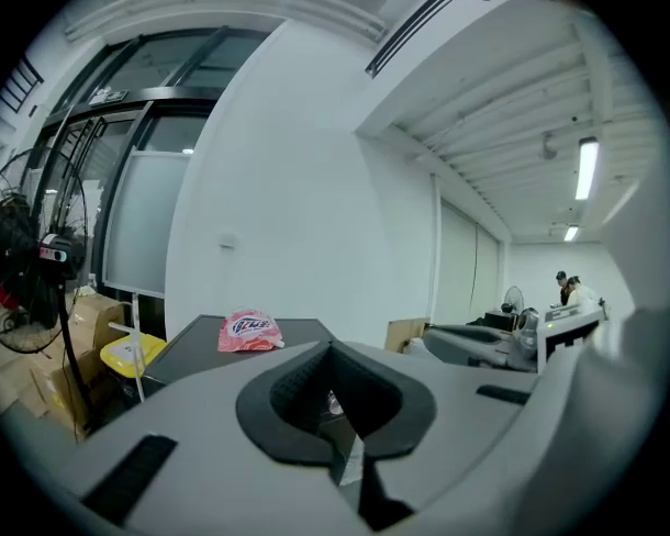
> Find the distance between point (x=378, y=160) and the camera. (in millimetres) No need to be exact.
1338 millimetres
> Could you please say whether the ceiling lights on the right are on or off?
They are on.
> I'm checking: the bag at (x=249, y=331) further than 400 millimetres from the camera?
yes
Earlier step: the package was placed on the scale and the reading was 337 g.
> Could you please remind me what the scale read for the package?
It read 337 g.
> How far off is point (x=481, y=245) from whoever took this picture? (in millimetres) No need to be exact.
2658 millimetres
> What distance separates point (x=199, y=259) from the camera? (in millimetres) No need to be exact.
841 millimetres
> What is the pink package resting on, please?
It is resting on a dark, flat tabletop.
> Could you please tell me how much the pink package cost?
I'm sorry, but the photo doesn't show what the pink package cost.
